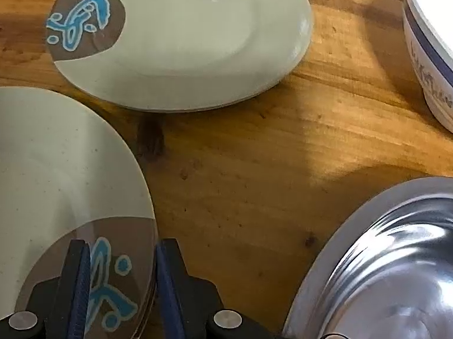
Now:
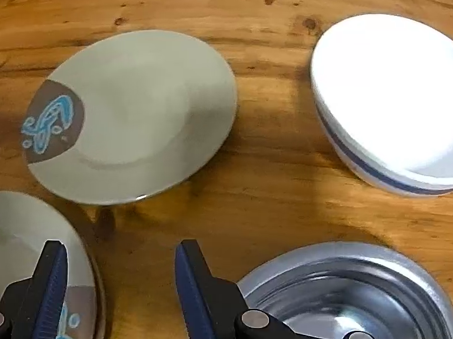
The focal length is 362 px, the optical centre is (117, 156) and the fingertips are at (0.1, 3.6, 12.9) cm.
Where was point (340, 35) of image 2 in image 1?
out of view
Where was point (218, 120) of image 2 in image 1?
[289, 40]
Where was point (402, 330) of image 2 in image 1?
out of view
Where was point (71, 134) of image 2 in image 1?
[108, 35]
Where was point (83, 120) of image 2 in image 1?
[124, 21]
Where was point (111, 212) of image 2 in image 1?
[158, 125]
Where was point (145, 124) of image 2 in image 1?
[199, 34]
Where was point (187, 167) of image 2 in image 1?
[253, 85]
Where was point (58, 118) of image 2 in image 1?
[92, 16]
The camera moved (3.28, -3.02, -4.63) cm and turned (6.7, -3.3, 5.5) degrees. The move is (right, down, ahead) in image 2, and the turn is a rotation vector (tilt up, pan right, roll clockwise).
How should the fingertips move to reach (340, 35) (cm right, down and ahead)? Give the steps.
Match in image 1: out of view, so can't triangulate
Depth by eye ≈ 16.1 cm
Right of the camera ≈ 12.0 cm
Down from the camera ≈ -6.6 cm
From the fingertips = (right, down, depth) - fingertips = (12.0, -6.6, 16.1) - (0.1, 3.6, 12.9) = (11.9, -10.2, 3.2) cm
Between the fingers? no
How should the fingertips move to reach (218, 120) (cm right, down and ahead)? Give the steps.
Match in image 1: (289, 40)
Lens distortion: too large to triangulate
Depth by eye ≈ 20.9 cm
Right of the camera ≈ 6.0 cm
Down from the camera ≈ -2.1 cm
From the fingertips = (right, down, depth) - fingertips = (6.0, -2.1, 20.9) - (0.1, 3.6, 12.9) = (5.9, -5.7, 8.0) cm
Between the fingers? no
